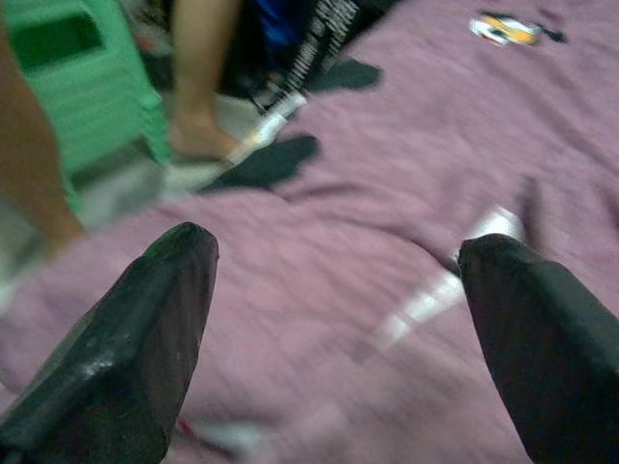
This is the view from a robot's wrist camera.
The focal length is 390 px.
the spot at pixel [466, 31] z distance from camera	20 inches
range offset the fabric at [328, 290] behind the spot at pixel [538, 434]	4 inches
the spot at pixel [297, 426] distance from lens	5 inches
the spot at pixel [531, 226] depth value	10 inches
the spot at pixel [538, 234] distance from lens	9 inches
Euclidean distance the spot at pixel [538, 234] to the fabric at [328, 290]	6 inches
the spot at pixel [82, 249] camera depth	8 inches
